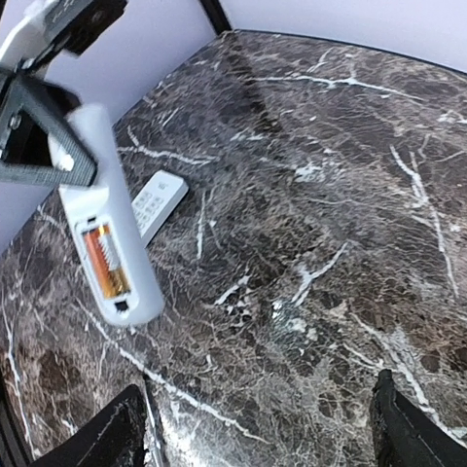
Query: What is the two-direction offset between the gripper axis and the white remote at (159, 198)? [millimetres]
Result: Left 114 mm / down 37 mm
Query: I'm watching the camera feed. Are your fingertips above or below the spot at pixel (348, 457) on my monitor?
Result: Above
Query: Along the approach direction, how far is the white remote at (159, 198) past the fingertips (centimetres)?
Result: About 29.1 cm
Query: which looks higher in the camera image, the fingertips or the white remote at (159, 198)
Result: The white remote at (159, 198)
